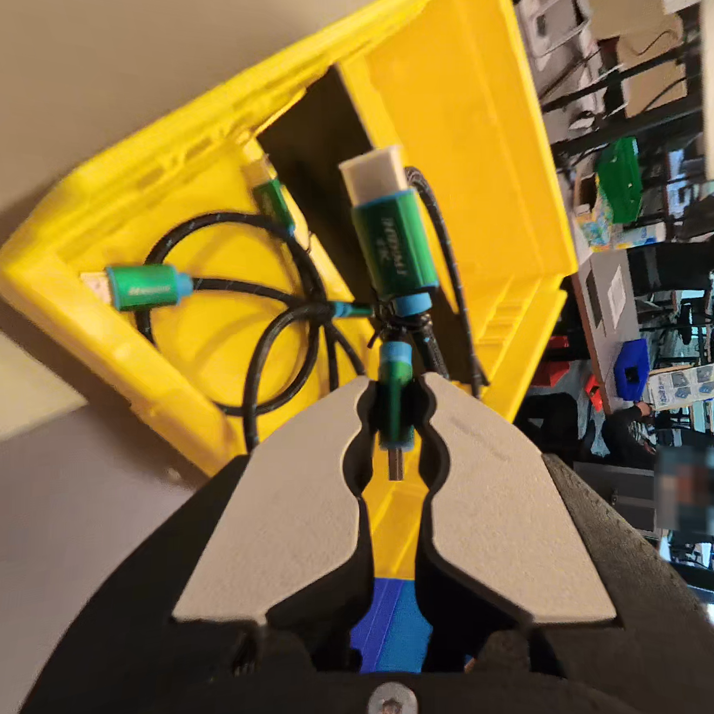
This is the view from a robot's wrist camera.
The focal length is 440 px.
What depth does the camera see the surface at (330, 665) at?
21.3 cm
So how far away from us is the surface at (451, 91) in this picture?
32.2 cm
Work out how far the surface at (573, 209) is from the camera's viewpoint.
168.6 cm
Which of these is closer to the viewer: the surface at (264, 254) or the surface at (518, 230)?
the surface at (264, 254)
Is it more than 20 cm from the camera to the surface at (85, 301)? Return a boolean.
false
